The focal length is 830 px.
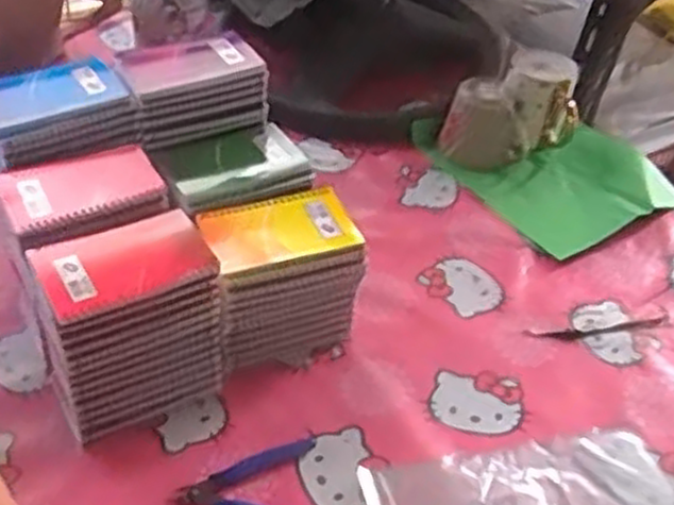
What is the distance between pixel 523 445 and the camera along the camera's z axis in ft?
2.330

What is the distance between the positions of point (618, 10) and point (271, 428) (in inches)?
26.71

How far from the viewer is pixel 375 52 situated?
3.676 ft

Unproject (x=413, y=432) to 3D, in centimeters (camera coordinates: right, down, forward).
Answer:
(6.4, 15.6, 71.8)

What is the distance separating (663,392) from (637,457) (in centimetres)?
8.8

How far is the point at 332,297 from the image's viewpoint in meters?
0.739

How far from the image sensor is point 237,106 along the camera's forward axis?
835 mm

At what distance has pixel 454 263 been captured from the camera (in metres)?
0.873

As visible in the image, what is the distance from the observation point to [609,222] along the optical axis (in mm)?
922

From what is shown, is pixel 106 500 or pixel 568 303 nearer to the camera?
pixel 106 500

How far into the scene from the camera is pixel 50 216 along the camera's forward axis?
67.8cm

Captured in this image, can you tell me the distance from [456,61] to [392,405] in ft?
1.835

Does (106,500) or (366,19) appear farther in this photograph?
(366,19)

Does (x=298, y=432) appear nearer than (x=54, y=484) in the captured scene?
No

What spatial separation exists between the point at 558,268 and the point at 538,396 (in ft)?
0.579

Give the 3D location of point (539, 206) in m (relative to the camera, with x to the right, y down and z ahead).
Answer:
(0.225, -0.050, 0.953)

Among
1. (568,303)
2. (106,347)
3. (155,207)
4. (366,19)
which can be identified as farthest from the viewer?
(366,19)

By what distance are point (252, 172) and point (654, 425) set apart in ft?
1.426

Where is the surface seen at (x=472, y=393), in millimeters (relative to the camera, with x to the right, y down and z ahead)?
(121, 129, 757)

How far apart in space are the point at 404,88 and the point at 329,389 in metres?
0.506

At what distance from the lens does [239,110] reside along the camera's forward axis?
0.836 m

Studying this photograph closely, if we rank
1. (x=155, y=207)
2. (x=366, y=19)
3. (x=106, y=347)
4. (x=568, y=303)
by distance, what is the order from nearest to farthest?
(x=106, y=347) → (x=155, y=207) → (x=568, y=303) → (x=366, y=19)

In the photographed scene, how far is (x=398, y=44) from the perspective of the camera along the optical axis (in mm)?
1124
